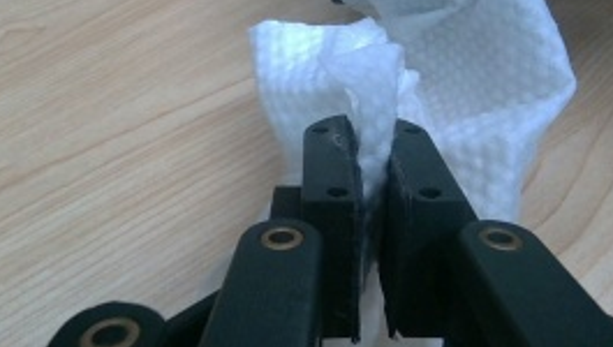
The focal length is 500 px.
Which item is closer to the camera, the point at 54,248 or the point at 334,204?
the point at 334,204

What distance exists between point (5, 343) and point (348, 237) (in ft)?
0.334

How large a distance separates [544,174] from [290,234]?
0.105 metres

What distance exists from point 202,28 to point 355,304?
135 millimetres

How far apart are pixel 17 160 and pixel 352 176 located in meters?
0.123

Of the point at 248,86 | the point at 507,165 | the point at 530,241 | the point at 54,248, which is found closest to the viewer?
the point at 530,241

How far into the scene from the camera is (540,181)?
0.146m

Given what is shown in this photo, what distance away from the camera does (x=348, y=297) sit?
0.080 m

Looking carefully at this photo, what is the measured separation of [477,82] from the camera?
0.345 feet

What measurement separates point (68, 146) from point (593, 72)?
17.5 cm

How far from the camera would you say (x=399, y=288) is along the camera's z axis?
0.079 m

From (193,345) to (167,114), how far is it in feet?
0.358

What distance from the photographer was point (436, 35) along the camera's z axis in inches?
4.42

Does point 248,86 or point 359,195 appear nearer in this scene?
point 359,195

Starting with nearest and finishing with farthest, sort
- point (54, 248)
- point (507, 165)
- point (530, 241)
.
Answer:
1. point (530, 241)
2. point (507, 165)
3. point (54, 248)

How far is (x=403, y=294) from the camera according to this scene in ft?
0.261

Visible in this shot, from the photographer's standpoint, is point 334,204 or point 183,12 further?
point 183,12

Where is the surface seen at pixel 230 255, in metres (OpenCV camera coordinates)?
(-0.021, 0.022, 0.138)

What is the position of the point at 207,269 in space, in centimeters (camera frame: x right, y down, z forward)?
(-2.7, 2.6, 13.7)

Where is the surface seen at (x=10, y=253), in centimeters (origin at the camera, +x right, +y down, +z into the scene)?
(-8.2, 2.2, 14.1)

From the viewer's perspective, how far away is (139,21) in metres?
0.186

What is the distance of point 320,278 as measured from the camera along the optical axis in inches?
2.54

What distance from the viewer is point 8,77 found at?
0.174 metres
